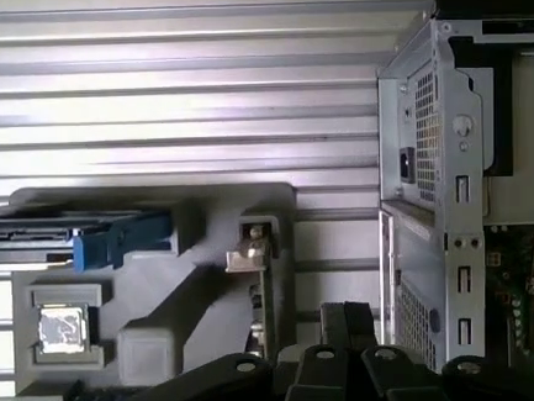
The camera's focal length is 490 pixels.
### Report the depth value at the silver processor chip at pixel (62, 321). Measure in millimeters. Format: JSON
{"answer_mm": 359}

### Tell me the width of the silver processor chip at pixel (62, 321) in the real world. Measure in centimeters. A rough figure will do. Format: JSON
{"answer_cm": 4}

